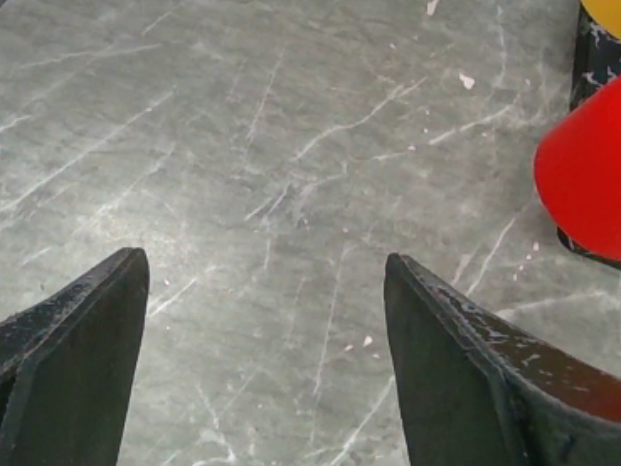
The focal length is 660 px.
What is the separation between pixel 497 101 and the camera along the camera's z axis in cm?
50.3

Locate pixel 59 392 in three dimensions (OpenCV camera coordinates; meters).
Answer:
(-0.034, 0.022, 0.089)

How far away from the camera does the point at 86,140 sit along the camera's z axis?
40.6cm

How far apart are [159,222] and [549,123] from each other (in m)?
0.306

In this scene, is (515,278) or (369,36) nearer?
(515,278)

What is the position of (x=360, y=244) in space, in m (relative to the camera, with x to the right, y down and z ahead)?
(0.032, 0.007, 0.429)

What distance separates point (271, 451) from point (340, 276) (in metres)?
0.112

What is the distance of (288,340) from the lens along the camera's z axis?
0.394m

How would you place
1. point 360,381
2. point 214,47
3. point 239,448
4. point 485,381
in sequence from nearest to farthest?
1. point 485,381
2. point 239,448
3. point 360,381
4. point 214,47

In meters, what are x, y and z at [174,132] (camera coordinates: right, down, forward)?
(-0.089, -0.066, 0.424)

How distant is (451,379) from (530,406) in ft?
0.082

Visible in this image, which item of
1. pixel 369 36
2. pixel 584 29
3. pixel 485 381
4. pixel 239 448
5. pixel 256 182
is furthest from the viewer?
pixel 584 29

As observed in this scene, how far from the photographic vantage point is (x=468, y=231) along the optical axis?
17.87 inches

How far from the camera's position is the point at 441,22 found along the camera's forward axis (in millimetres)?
520

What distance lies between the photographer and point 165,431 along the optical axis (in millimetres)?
358

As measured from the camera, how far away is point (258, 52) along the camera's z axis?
1.522 feet

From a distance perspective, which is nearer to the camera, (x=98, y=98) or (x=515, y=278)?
(x=98, y=98)

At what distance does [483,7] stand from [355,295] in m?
0.279

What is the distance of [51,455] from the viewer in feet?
0.284

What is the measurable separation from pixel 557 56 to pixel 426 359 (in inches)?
19.38

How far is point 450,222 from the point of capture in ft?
1.485

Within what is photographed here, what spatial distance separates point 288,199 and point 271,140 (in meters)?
0.044

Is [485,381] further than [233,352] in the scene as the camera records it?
No
